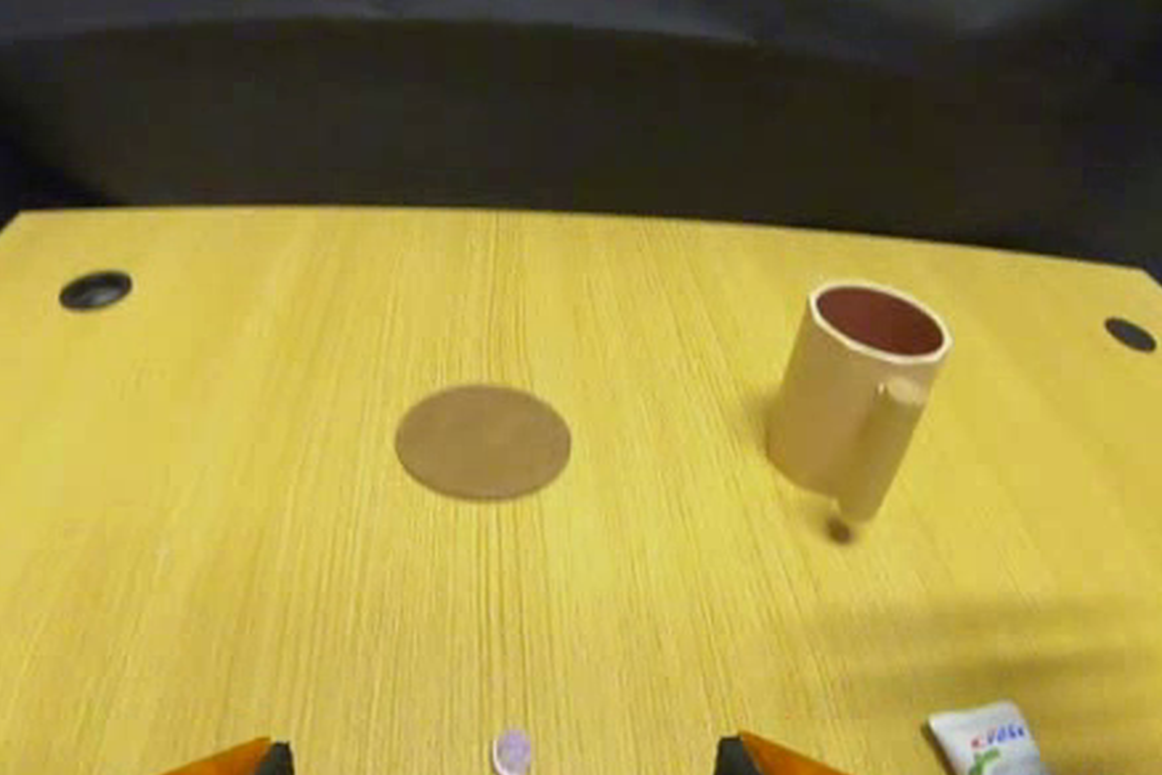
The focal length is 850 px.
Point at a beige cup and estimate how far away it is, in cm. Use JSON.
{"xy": [831, 378], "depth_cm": 38.9}
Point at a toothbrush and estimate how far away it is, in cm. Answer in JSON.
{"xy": [513, 741], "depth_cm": 30.0}
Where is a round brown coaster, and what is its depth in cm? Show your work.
Pixel: (489, 444)
Edges: (396, 441), (571, 441)
Size in the image = 571 - 396 = 175 px
Physical size ≈ 9.1 cm
Depth = focal length * physical size / size in the image = 850 * 9.1 / 175 = 44.2 cm
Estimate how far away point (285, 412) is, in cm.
45.1
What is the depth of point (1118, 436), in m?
0.482
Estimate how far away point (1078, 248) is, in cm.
72.9
